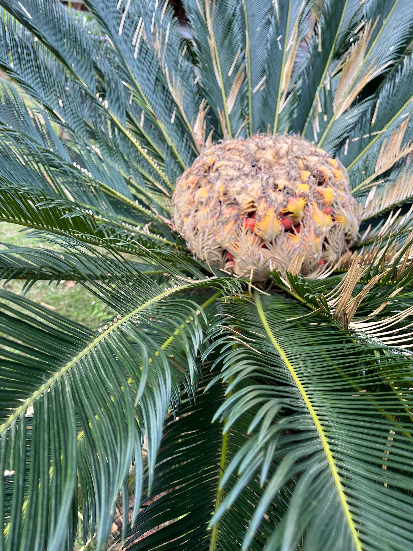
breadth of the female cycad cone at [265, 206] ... 0.350 m.
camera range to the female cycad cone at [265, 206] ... 0.717 m.
